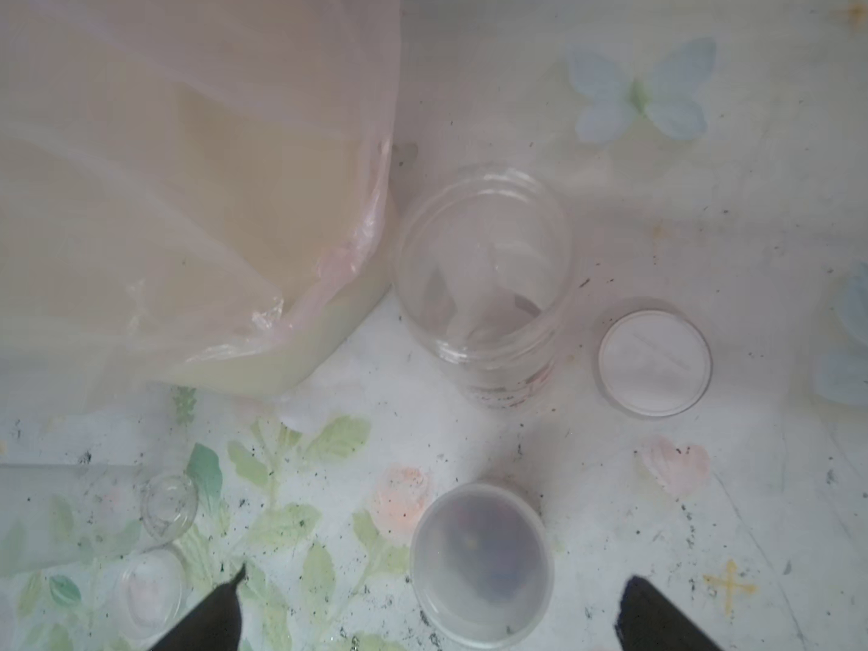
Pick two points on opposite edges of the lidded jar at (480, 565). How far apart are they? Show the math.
Real size ≈ 5.5 cm
Opposite edges: (411, 581), (549, 551)
Size in pixels = √((549 − 411)² + (581 − 551)²) = 141 px
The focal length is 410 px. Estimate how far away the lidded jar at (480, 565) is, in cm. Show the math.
Depth = focal length × real size / size in pixels = 410 × 5.5 / 141 = 16.0 cm
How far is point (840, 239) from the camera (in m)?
0.259
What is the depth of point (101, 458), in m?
0.348
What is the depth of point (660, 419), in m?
0.260
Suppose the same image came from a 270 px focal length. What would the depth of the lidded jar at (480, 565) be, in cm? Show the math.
Depth = focal length × real size / size in pixels = 270 × 5.5 / 141 = 10.5 cm
